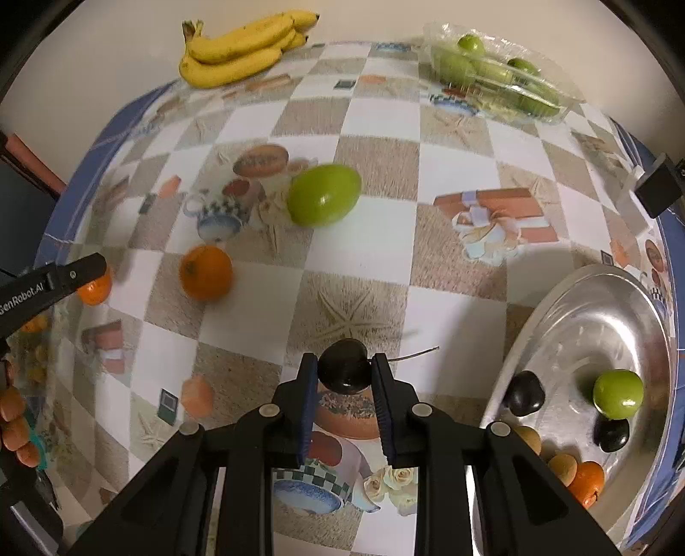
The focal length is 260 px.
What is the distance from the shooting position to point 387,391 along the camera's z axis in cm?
9.1

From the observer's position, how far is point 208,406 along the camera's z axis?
0.148m

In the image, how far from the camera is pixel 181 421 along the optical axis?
0.481 feet

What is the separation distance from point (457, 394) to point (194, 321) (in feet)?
0.592

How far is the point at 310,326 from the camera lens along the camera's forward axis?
15.6 cm

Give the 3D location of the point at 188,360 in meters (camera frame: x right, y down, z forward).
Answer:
(-0.109, 0.047, 0.159)

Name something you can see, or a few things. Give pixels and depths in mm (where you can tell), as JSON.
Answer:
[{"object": "silver tray", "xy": [570, 317]}, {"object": "small dark plum", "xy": [345, 371], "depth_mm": 117}, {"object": "green fruit", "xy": [617, 394]}]

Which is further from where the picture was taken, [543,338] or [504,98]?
[504,98]

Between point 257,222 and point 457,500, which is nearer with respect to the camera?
point 457,500

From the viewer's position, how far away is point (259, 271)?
170 mm

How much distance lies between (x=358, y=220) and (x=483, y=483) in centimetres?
16.0

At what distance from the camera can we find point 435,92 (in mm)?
201

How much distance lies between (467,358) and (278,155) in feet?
0.685

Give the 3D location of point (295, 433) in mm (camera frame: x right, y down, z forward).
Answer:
(-14, 42, 71)

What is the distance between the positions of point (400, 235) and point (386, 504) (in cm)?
17.2

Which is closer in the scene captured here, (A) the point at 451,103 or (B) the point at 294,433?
(B) the point at 294,433

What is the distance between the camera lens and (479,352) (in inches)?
5.49

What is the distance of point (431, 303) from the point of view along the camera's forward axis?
5.93 inches
